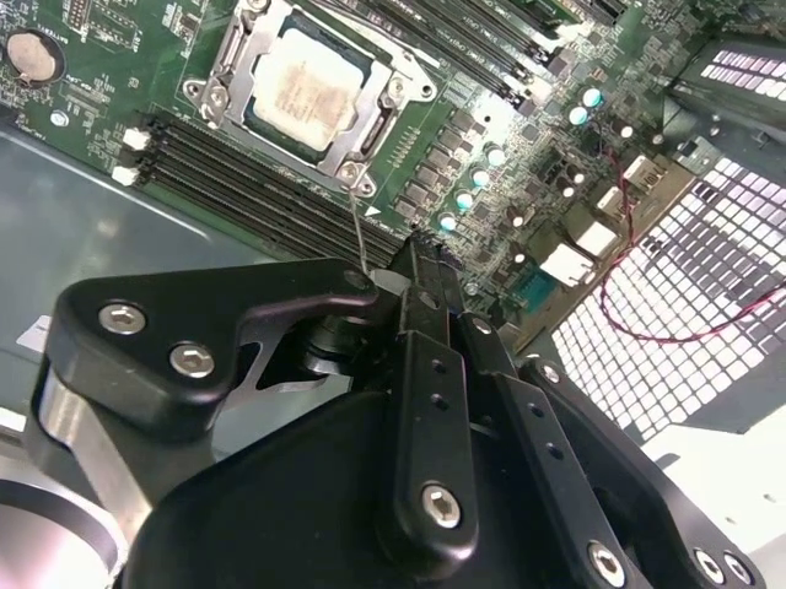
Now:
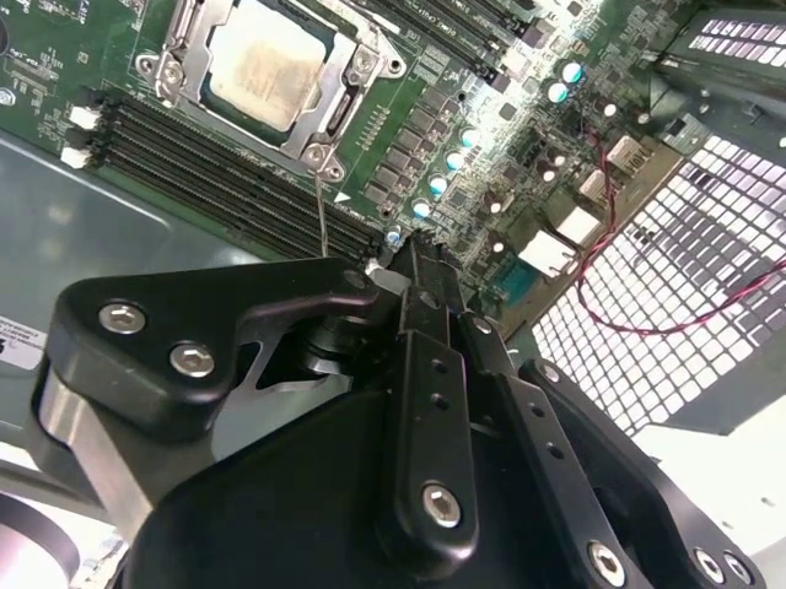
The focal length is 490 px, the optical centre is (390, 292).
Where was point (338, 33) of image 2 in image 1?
[375, 61]
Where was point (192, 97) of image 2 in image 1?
[235, 119]
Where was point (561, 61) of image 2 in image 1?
[581, 87]
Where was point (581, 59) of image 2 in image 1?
[600, 85]
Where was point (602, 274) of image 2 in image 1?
[619, 284]
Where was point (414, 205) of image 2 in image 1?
[441, 219]
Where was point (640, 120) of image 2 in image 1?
[654, 141]
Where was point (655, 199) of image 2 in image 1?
[669, 215]
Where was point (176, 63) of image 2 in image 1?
[222, 88]
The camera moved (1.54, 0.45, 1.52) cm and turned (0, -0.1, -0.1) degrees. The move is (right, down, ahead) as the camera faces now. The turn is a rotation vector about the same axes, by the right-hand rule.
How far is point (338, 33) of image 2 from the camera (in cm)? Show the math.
Match in image 1: (375, 61)
Lens distortion: small
Without the rotation = (375, 61) rotated by (0, 0.1, 0.1) degrees = (376, 61)
Disparity in x = 376 - 338 = 38 px
Pixels from centre = 376 - 390 = -14 px
Depth = (focal length * move right - pixels from centre * move ahead) / disparity = (490 * 1.54 - (-14) * 1.52) / 38 = (754.6 - (-21.28)) / 38 = 775.88 / 38 = 20.4 cm
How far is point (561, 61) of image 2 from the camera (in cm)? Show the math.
Match in image 1: (581, 87)
Lens distortion: small
Without the rotation = (581, 87) rotated by (0, 0.1, 0.1) degrees = (582, 87)
Disparity in y = 87 - 61 = 26 px
Pixels from centre = 87 - 292 = -205 px
Depth = (focal length * move down - pixels from centre * move ahead) / disparity = (490 * 0.45 - (-205) * 1.52) / 26 = (220.5 - (-311.6)) / 26 = 532.1 / 26 = 20.5 cm
